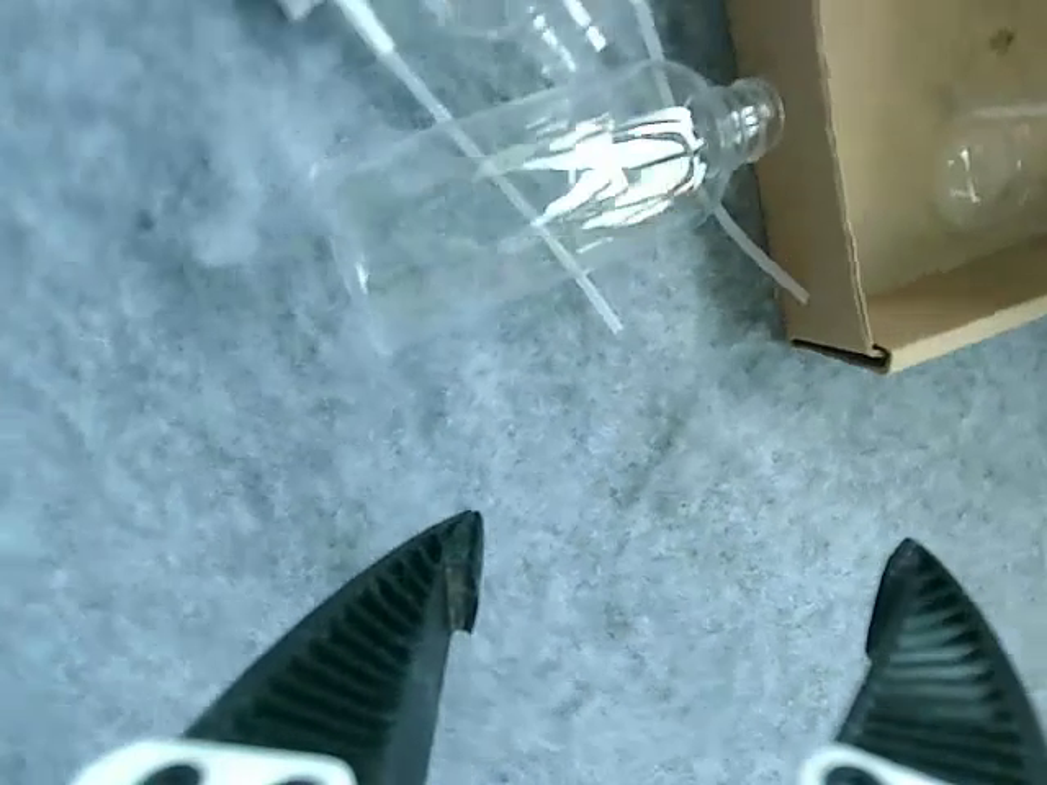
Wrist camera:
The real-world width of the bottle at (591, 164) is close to 2 in.
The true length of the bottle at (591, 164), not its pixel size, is 5 in.
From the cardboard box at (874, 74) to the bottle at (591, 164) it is 4 in.
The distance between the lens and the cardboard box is 8 in.
